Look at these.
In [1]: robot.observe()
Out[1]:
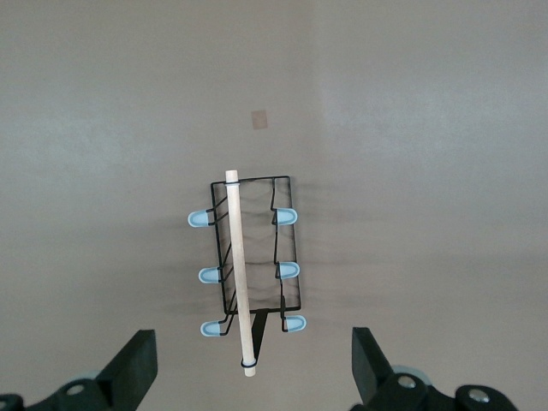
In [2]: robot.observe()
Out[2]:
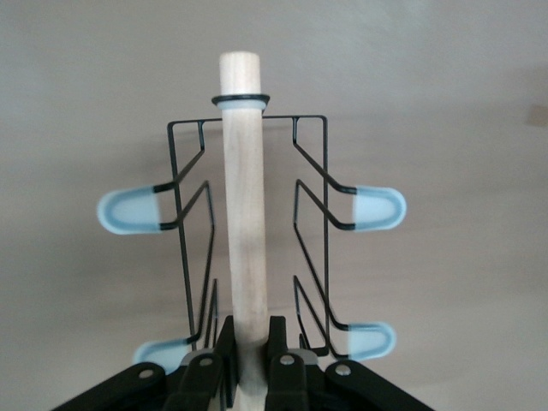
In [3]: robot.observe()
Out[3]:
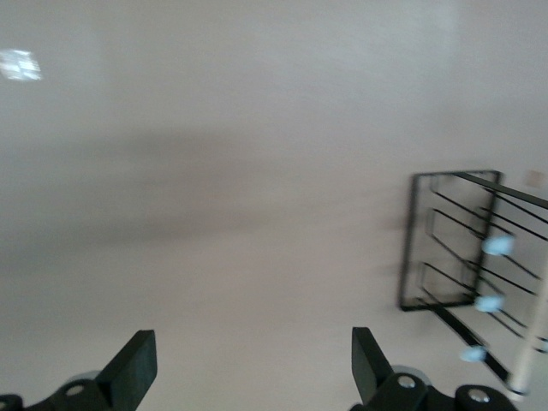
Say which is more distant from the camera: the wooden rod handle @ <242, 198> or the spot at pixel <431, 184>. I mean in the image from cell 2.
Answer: the spot at pixel <431, 184>
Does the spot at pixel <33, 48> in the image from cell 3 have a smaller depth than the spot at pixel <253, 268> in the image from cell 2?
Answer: no
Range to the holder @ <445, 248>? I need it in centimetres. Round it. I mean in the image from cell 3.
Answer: 51 cm
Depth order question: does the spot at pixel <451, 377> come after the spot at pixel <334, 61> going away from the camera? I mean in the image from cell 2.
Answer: yes
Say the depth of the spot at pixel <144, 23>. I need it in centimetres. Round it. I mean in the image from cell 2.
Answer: 34 cm
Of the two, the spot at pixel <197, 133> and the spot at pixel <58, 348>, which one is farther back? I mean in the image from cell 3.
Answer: the spot at pixel <58, 348>
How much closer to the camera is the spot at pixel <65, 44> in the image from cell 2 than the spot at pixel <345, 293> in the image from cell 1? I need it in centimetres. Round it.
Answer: 23 cm
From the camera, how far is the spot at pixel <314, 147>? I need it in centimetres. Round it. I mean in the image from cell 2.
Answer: 39 cm
